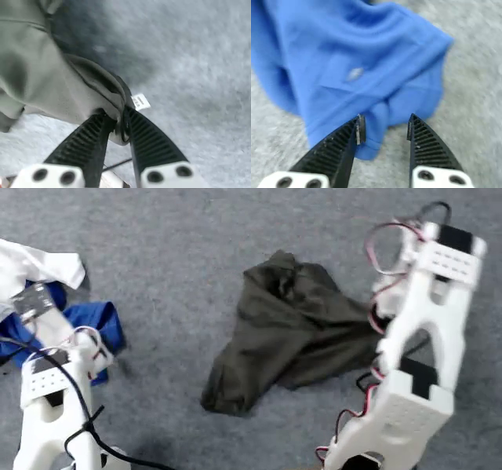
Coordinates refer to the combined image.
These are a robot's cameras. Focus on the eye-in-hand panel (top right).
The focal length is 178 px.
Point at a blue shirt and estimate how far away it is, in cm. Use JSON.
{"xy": [380, 43], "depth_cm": 11.6}
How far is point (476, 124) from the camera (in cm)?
15.1
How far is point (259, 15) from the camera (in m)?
0.107
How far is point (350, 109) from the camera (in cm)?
12.3
